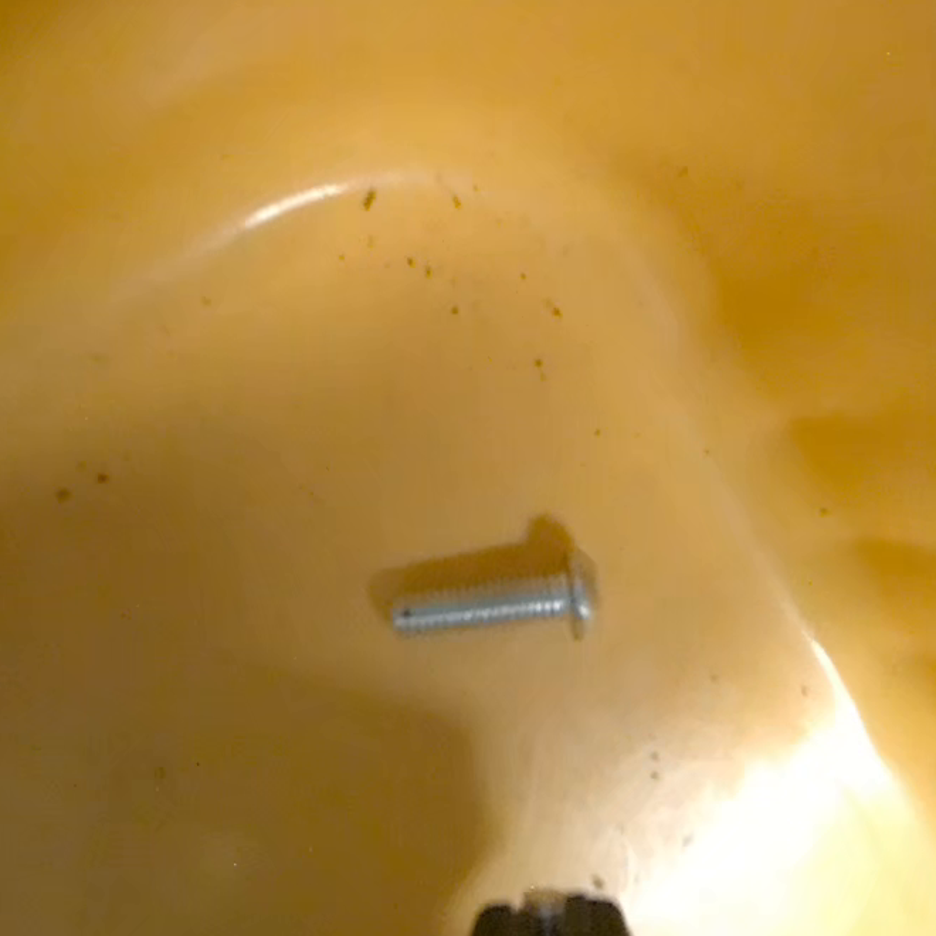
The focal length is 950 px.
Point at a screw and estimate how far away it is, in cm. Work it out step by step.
Location: (556, 596)
Opposite edges: (414, 595), (594, 595)
Size in pixels = 594 - 414 = 180 px
Actual size ≈ 2.1 cm
Depth = focal length × actual size / size in pixels = 950 × 2.1 / 180 = 11.1 cm
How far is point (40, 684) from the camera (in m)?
0.102
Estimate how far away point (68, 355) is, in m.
0.103
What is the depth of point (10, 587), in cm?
10.2
